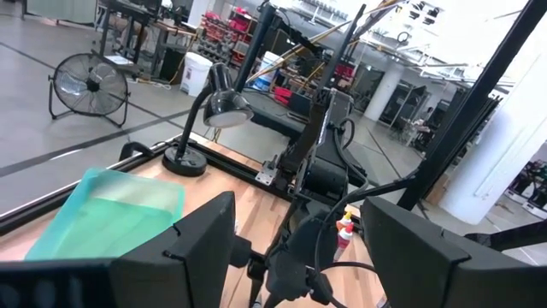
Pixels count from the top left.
checking depth order, pixel <46, 26> or pixel <153, 248> nearer the camera?
Between pixel <46, 26> and pixel <153, 248>, the one that comes first in depth is pixel <153, 248>.
closer one? pixel <170, 21> / pixel <295, 159>
Between pixel <170, 21> and pixel <295, 159>, the one that comes first in depth is pixel <295, 159>.
Report the depth value at pixel <511, 106>. I need it in metres.
Relative to the camera, pixel <511, 106> sits at a depth of 3.31 metres.
How far does pixel <293, 224> lie from the point of view of this shot? I need it in metres.
The camera sees pixel <293, 224> at a depth of 0.38 metres.
Pixel <159, 115> — depth? I need it in metres.
Looking through the camera, pixel <159, 115> is about 3.07 metres away.
Give an estimate of the distance between pixel <293, 224> and pixel <170, 21>. I need it in metres.
The distance from pixel <293, 224> to pixel <170, 21> is 4.11 metres.
